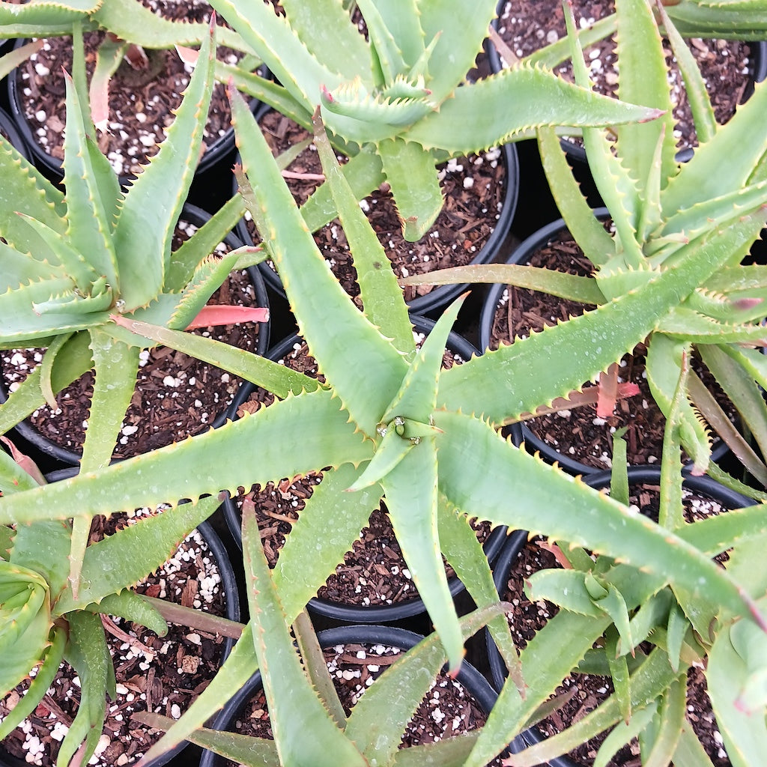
Along the camera's viewing axis, the black plastic pot at column 354, row 609 is 53.2 centimeters out.
The z-distance from the camera to the pink-tinged leaf at column 579, row 400 is 52.2 centimeters.
The camera's distance to the green aloe leaf at column 317, row 287 comes out to 37.1 centimeters.
Looking through the camera, the spot at pixel column 267, row 640 is about 38.1 centimeters away.
The spot at pixel column 98, row 430 has a depth from the camera of 46.0 centimeters.
Along the camera's viewing axis, the spot at pixel column 730, row 374 is 53.1 centimeters out.
